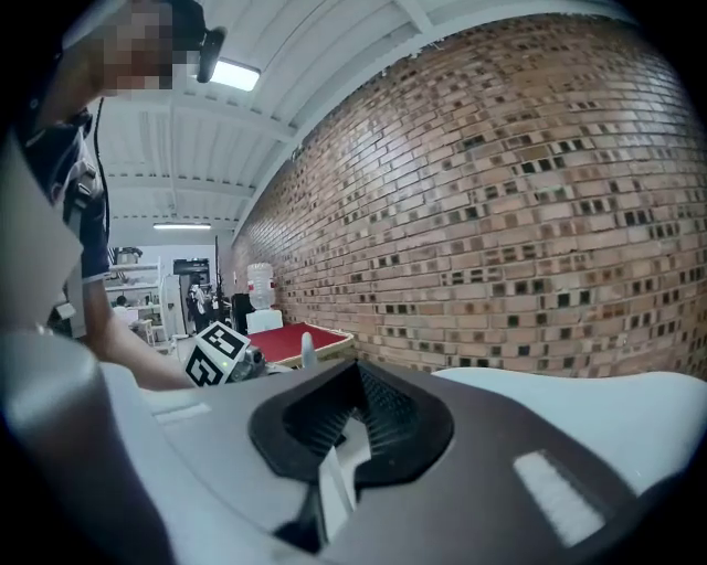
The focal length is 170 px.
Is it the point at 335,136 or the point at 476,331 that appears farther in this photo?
the point at 335,136

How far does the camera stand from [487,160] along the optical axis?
466 millimetres

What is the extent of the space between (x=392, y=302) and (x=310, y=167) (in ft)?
4.10

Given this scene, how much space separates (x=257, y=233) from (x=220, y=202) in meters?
1.56

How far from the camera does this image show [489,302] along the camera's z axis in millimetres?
521

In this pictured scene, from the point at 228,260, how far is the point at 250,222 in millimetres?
2018

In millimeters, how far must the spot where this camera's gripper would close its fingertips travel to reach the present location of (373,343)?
862

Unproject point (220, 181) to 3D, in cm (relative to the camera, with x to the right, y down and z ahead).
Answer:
(-223.8, -155.6, 203.5)

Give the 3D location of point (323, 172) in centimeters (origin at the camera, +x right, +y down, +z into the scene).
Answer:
(-25.7, -77.3, 110.6)

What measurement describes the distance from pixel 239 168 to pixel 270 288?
201.1 centimetres

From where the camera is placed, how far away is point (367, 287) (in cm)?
90.6

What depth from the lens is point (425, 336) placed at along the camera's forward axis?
2.285 feet

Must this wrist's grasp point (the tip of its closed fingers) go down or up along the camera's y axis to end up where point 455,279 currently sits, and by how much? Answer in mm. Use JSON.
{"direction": "up", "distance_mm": 42}

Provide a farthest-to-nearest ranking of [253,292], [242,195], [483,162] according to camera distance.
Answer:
[242,195], [253,292], [483,162]

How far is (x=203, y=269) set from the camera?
10.335 ft

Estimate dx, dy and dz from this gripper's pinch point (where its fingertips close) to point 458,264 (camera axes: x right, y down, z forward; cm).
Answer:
(40.2, -10.2, 48.6)

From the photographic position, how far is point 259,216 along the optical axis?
6.999ft

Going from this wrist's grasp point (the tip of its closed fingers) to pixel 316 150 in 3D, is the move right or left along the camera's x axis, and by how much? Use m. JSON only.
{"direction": "left", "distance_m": 0.332}

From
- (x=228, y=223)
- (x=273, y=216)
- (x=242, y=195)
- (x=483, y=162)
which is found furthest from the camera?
(x=228, y=223)

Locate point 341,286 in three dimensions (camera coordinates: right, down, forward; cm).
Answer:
(-10.0, 6.0, 104.1)

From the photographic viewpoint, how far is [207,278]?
3203 millimetres

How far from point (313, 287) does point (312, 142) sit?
125.6 cm

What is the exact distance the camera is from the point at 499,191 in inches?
18.10

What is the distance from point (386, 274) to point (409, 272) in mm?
125

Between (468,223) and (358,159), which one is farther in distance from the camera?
(358,159)

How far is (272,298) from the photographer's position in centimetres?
148.1

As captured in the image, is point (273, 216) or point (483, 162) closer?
point (483, 162)
